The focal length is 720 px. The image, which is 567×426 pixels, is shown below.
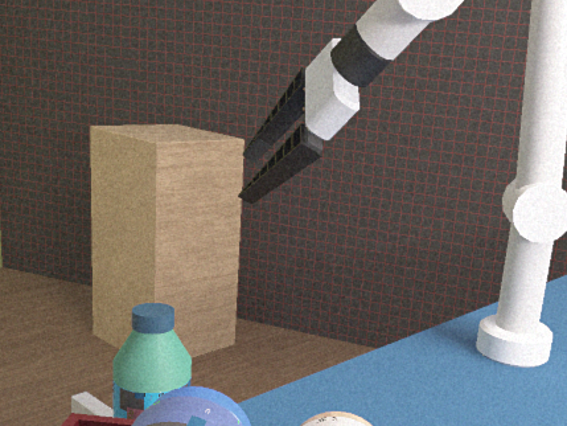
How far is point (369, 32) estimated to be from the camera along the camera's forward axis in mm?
664

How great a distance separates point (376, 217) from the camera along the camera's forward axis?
294.6 cm

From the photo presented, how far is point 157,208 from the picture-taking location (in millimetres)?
2600

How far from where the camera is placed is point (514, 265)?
0.778 metres

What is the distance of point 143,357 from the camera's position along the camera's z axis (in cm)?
51.8

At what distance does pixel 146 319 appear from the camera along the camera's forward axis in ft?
1.701

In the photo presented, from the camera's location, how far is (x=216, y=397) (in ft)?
1.401
